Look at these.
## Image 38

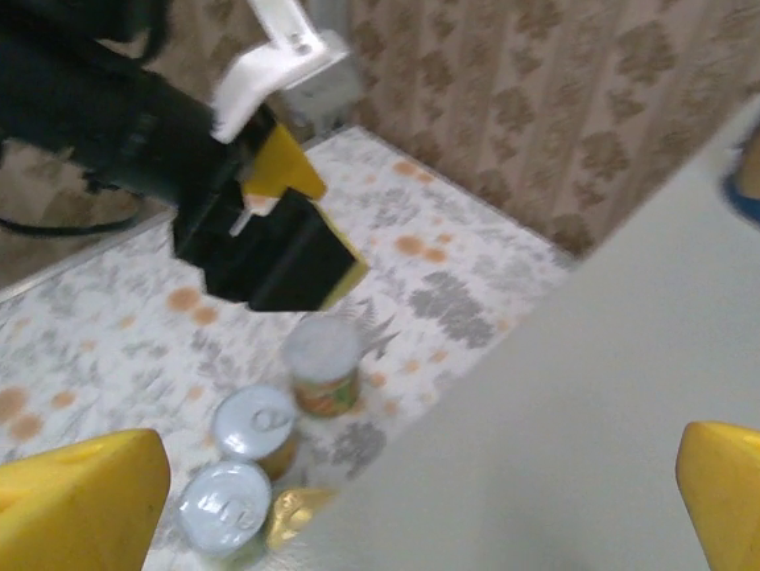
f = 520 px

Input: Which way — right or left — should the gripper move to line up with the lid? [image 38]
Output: Left.
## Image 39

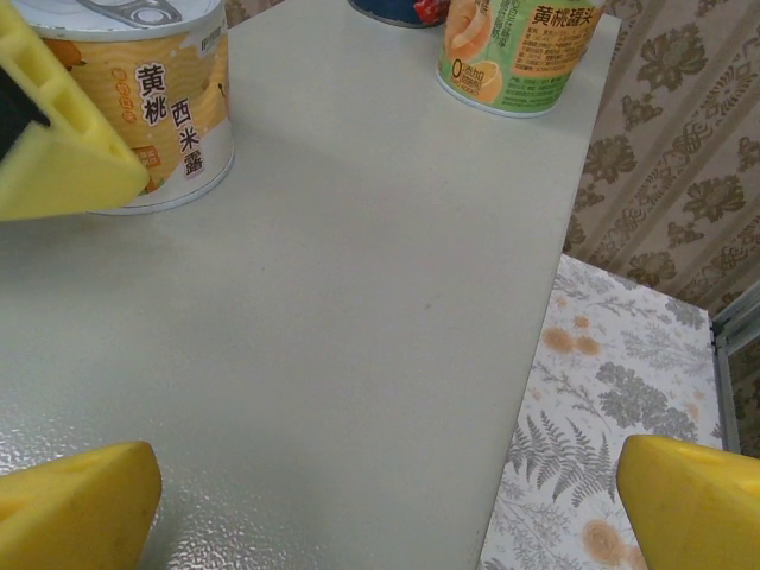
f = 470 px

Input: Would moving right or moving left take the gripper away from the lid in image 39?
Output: Right.
